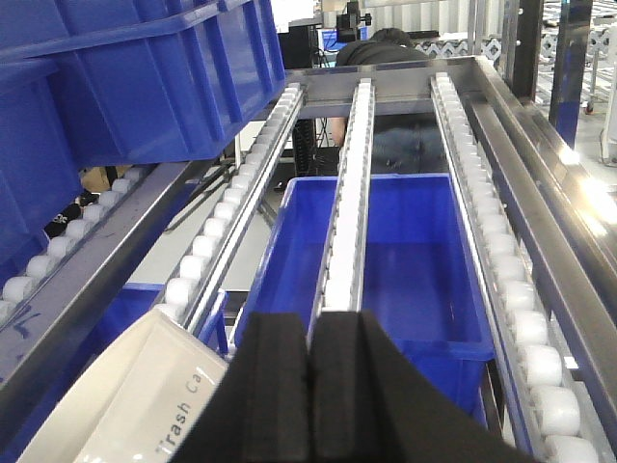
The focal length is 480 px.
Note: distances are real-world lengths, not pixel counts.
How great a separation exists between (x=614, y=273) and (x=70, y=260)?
461 mm

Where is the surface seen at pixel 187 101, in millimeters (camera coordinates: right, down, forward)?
(-148, -140, 587)

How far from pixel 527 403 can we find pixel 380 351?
269 mm

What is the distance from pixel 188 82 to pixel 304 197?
0.463 m

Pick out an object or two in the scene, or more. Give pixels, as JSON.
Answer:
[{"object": "bin", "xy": [135, 401]}]

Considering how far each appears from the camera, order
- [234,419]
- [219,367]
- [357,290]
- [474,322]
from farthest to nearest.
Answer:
[474,322]
[357,290]
[219,367]
[234,419]

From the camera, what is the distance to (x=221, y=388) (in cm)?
8.7

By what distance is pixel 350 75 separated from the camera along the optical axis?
0.939m

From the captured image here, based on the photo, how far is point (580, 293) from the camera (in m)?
0.373

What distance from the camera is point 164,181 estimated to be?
58.7cm

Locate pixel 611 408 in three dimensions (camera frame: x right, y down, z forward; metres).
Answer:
(0.179, 0.114, 0.282)

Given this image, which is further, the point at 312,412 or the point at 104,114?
the point at 104,114

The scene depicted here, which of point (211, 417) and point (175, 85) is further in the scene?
point (175, 85)

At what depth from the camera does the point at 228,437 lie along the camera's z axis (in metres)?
0.074

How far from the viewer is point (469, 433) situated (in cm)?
6.9

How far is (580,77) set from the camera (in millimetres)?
885

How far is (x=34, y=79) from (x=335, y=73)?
1.832ft

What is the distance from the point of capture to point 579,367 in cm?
32.2
